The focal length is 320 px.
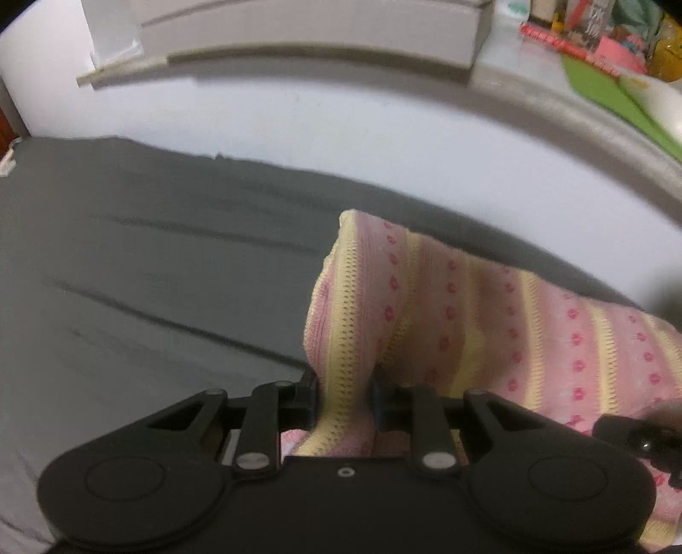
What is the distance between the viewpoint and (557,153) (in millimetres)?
192

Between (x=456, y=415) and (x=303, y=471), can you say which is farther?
(x=456, y=415)

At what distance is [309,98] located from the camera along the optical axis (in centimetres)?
25.7

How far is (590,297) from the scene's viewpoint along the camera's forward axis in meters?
0.23

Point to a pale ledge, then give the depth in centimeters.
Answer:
[497, 82], 15.2 centimeters

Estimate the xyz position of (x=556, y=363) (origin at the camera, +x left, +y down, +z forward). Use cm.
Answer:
(-13.0, 4.5, 16.2)

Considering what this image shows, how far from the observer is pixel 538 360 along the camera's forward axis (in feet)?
0.54

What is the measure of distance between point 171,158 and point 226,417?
381 mm

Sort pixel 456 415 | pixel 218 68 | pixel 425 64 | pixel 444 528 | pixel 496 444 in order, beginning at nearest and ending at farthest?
pixel 444 528 < pixel 496 444 < pixel 456 415 < pixel 425 64 < pixel 218 68

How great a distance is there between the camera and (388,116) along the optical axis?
24.1 cm

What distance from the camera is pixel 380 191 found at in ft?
0.95

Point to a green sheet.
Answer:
(597, 85)

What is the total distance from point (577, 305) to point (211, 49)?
34.4 centimetres

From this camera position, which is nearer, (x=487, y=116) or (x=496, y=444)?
(x=496, y=444)

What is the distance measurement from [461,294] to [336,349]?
89mm

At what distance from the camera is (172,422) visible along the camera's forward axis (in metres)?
0.07

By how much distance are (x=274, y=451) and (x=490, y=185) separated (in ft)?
0.89

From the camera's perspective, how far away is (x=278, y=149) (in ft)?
1.08

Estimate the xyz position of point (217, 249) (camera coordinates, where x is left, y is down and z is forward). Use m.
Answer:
(0.113, -0.037, 0.261)

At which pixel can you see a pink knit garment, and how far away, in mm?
(490, 307), 180 mm

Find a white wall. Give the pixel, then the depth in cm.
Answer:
(341, 124), 26.9 cm
